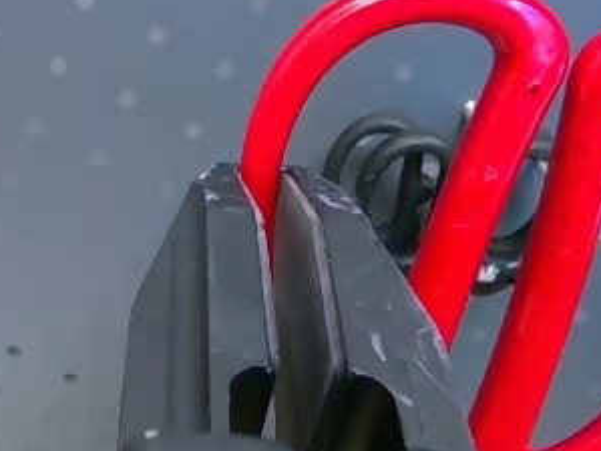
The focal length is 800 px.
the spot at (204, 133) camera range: 10 in
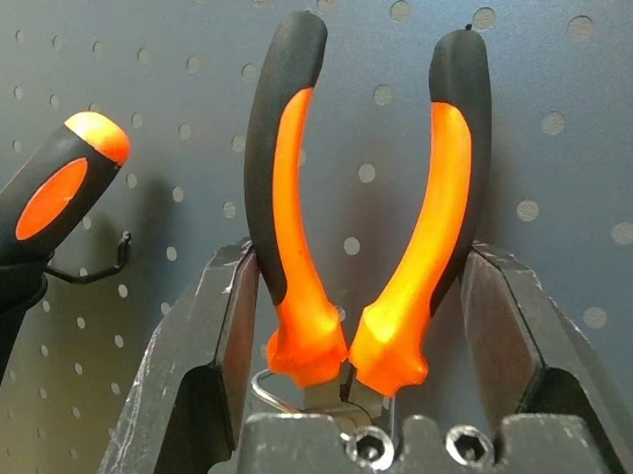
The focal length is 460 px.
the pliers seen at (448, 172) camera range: 5 in
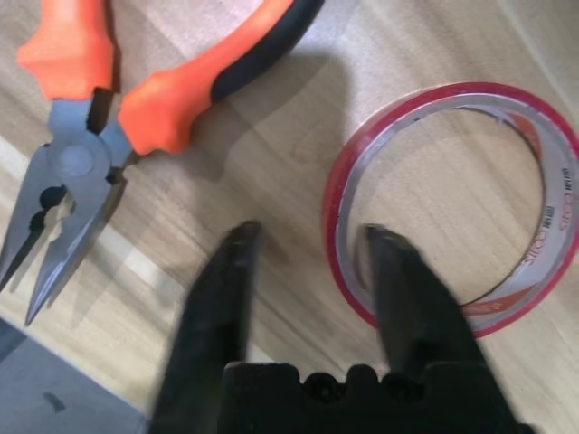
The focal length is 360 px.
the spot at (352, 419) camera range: 2 in
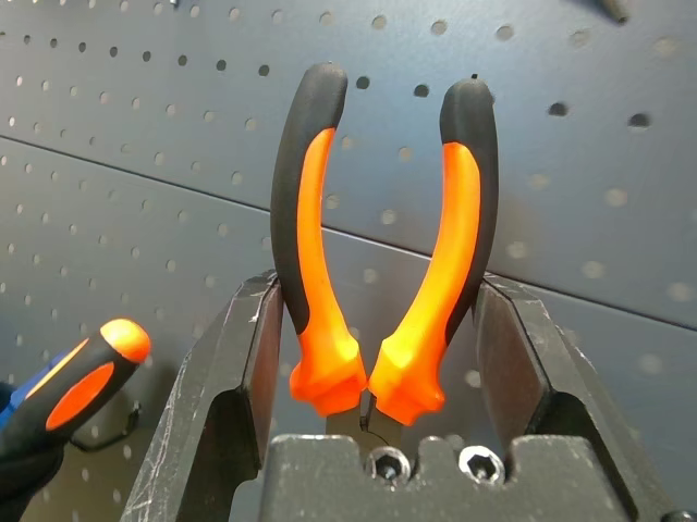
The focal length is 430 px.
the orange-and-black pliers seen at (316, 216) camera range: 5 in
